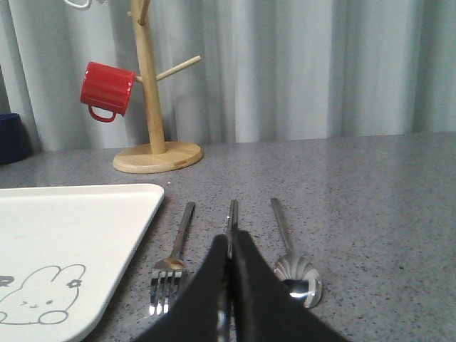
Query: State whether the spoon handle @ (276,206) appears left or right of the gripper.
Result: The spoon handle @ (276,206)? right.
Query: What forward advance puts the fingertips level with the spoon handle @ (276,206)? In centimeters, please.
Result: 26.2 centimeters along the approach axis.
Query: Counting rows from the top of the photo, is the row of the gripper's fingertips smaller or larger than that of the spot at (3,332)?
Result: The row number is smaller for the gripper's fingertips.
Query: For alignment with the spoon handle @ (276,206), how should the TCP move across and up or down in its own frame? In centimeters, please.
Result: It's 5.3 centimeters to the right and 11.7 centimeters down.
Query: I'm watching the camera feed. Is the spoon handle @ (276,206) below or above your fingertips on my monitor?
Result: In the picture, the spoon handle @ (276,206) is above the fingertips.
